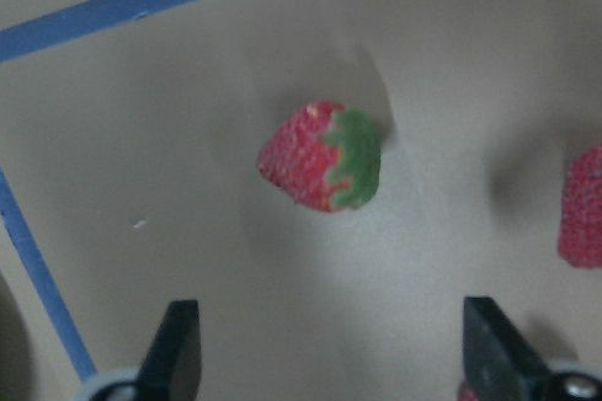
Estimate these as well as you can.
In gripper coordinates, the offset from the fingertips to the strawberry located at (321, 155) is 0 cm left, 5 cm up and 1 cm forward.
